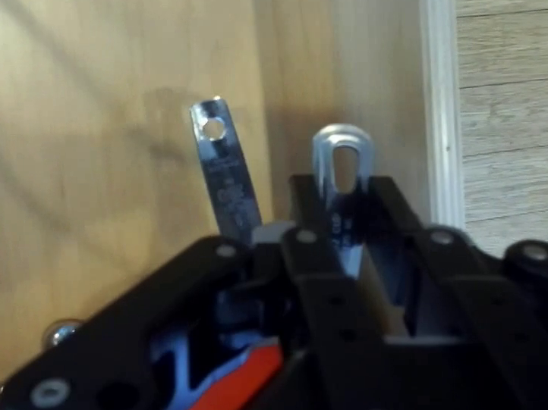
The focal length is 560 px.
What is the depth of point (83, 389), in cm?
8.2
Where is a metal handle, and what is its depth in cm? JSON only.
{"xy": [325, 159], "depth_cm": 16.9}
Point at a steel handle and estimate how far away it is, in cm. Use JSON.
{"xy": [228, 183], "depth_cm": 21.3}
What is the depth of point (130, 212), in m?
0.254
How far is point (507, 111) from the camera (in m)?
1.063
